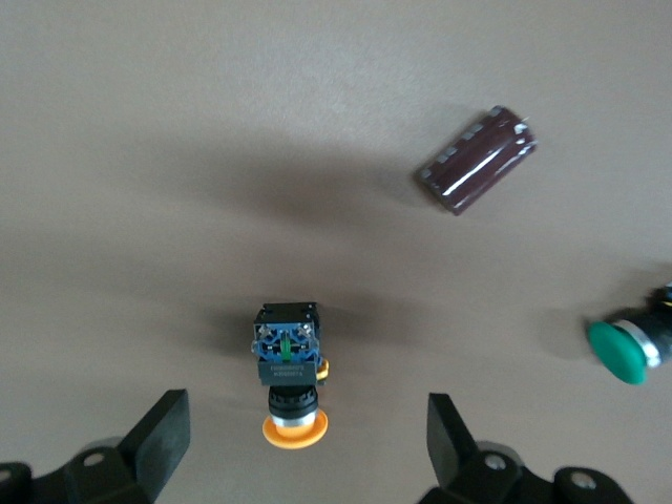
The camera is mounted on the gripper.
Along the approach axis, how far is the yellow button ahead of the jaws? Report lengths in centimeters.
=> 5.9 centimetres
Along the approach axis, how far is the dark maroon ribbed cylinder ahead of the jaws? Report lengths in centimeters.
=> 4.3 centimetres
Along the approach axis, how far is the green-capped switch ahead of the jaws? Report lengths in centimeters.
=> 5.8 centimetres
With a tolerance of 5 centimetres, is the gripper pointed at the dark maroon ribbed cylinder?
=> nope
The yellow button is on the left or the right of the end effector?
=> left
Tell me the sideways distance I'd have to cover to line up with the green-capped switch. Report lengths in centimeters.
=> right by 17.2 centimetres
